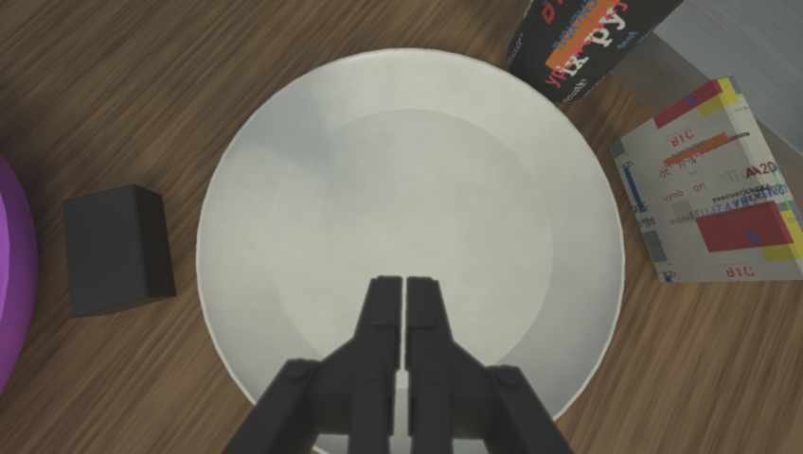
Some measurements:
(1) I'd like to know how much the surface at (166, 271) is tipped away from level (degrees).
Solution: approximately 90°
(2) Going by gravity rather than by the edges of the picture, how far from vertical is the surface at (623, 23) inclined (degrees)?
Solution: approximately 0°
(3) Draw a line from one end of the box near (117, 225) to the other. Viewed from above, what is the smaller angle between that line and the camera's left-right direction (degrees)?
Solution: approximately 74°
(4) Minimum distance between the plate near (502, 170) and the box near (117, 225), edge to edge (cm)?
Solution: approximately 1.9 centimeters
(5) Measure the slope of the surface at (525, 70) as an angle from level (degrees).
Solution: approximately 90°
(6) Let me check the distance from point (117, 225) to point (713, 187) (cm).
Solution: approximately 24.3 centimeters
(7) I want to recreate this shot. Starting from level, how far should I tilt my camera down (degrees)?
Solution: approximately 78°
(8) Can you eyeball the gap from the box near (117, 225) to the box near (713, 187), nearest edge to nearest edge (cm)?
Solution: approximately 22.8 centimeters
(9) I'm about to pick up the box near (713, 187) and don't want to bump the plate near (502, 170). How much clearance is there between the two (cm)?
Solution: approximately 2.1 centimeters
